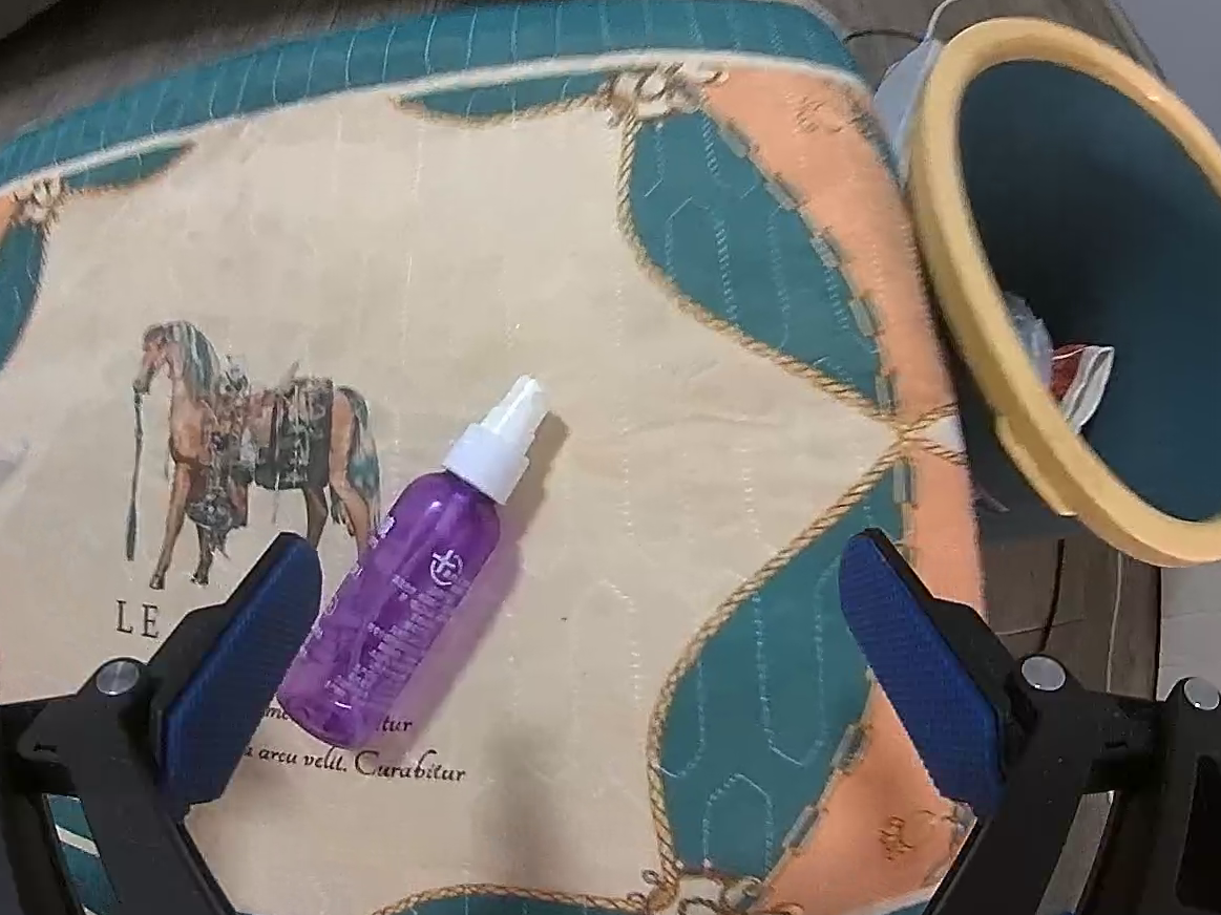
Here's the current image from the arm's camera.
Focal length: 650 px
* **the purple spray bottle - width:** 3.1 centimeters.
* **the purple spray bottle distance from viewpoint:** 16.7 centimeters.
